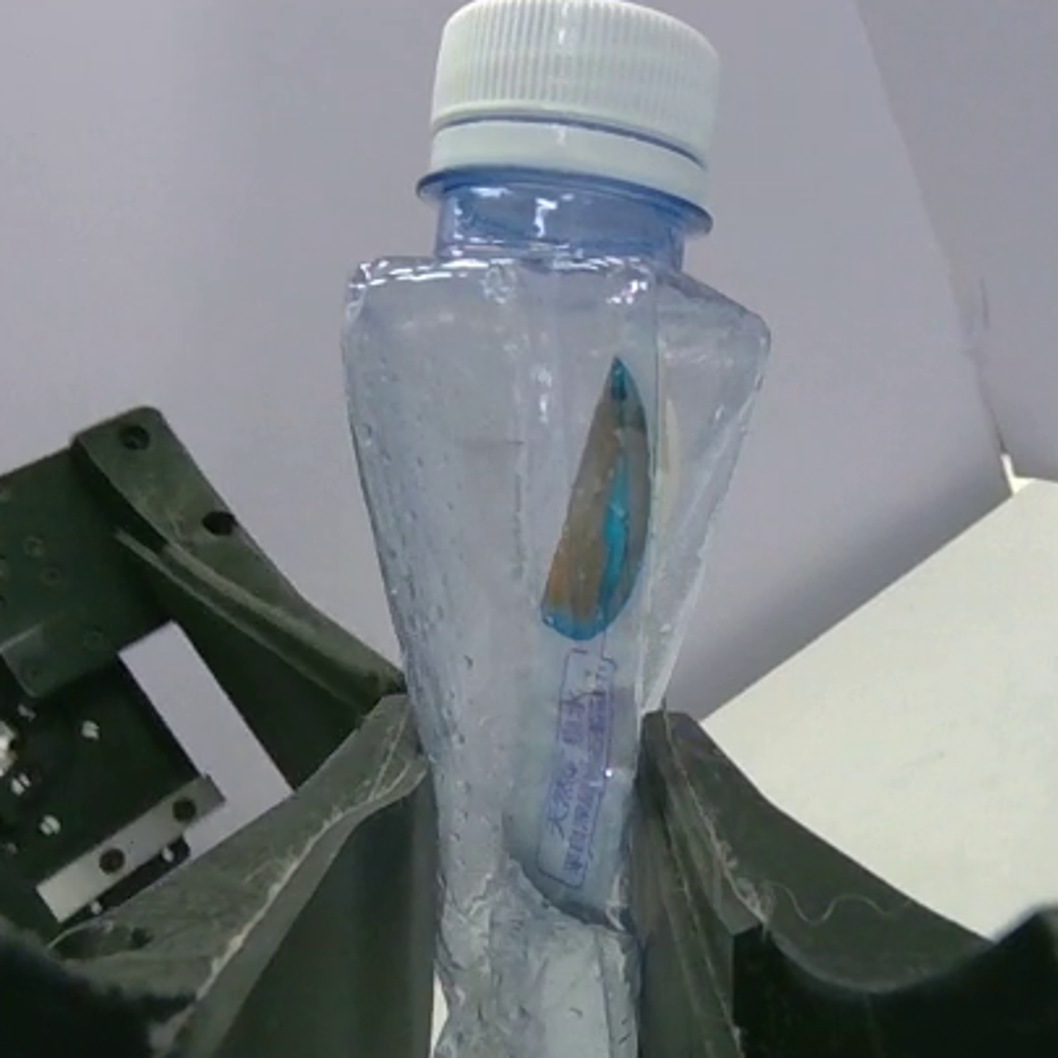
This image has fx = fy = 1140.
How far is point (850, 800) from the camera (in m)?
0.739
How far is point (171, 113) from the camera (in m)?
0.681
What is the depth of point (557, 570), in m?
0.114
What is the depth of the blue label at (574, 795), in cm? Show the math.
Physical size ≈ 2.5 cm
Edges: (563, 880), (594, 652)
Size in pixels = sqrt((594 - 563)^2 + (880 - 652)^2) = 230 px
Distance from the camera = focal length * physical size / size in pixels = 1140 * 2.5 / 230 = 12.4 cm
